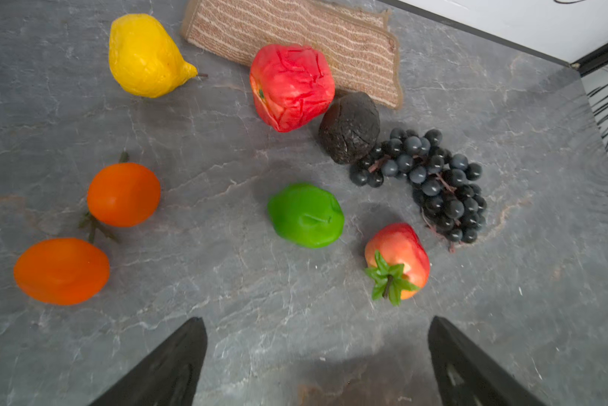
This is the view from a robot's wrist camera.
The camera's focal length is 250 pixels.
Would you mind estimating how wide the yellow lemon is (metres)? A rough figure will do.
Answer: 0.05 m
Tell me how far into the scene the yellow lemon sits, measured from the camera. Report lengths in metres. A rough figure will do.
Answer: 0.18 m
